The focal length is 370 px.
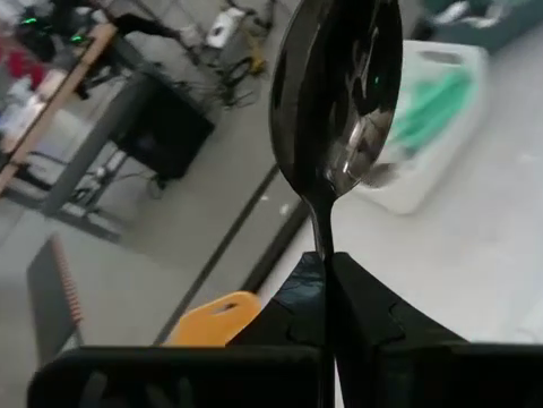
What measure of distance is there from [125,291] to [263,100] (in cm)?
148.9

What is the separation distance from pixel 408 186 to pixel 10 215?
4.450 meters

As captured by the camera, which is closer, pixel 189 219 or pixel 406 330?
pixel 406 330

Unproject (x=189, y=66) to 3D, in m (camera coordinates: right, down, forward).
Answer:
(-0.644, -1.083, 2.912)

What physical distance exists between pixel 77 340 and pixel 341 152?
2761 mm

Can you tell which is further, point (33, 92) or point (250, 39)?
point (250, 39)

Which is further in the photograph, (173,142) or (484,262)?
(173,142)

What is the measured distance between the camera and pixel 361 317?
0.215ft

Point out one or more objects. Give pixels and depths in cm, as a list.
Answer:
- white bin [432, 125]: 43.3 cm

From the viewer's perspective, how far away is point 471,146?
428 mm

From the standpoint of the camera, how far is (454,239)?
39.2cm

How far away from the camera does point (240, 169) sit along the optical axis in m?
2.160

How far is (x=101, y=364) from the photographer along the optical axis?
36 millimetres

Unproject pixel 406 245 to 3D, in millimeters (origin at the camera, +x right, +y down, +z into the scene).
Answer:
(158, 48, 422)

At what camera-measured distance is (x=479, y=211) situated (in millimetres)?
388

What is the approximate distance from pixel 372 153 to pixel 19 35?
2597mm

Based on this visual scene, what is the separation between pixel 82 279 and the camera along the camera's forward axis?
273.0 cm

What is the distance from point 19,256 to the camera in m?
3.603
